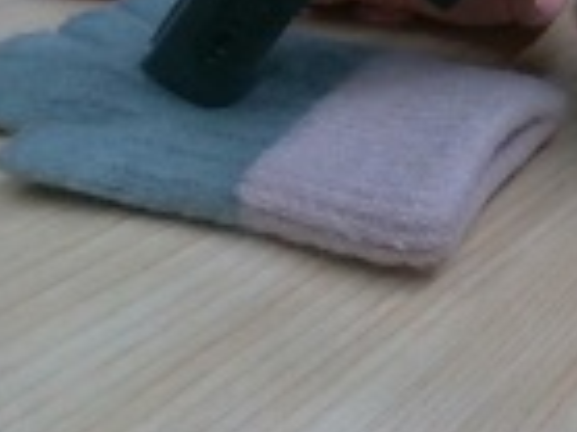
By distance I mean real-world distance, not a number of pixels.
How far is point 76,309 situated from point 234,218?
1.68 inches

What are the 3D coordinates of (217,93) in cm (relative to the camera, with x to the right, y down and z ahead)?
(-1.8, -3.2, 24.3)

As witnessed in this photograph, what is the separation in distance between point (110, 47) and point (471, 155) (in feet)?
0.40

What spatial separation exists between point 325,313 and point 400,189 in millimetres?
34

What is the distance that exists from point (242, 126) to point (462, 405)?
9.9 centimetres

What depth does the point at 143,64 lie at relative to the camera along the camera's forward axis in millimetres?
246

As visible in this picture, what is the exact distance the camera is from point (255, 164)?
21.8 cm

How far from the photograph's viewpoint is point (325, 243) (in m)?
0.21

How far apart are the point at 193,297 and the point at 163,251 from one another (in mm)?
19

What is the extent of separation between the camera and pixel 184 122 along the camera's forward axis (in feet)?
0.78

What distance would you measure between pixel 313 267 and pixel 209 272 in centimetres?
2.3

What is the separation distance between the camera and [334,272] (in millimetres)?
203

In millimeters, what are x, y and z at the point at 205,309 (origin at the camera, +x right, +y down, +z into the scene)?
(-17, 20, 193)

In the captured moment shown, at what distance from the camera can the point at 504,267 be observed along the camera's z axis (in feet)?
0.66

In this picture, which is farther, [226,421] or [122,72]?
[122,72]

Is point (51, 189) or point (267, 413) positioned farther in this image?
point (51, 189)

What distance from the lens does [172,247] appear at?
0.21 metres

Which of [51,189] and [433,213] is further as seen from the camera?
[51,189]

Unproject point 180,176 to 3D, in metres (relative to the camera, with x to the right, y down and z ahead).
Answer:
(-0.025, -0.009, 0.218)

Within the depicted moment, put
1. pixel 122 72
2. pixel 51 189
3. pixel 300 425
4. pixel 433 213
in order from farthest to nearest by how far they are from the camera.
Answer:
pixel 122 72, pixel 51 189, pixel 433 213, pixel 300 425

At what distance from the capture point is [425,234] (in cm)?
19.6

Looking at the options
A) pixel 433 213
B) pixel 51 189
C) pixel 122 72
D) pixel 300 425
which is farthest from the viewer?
pixel 122 72

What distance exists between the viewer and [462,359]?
17.9 cm
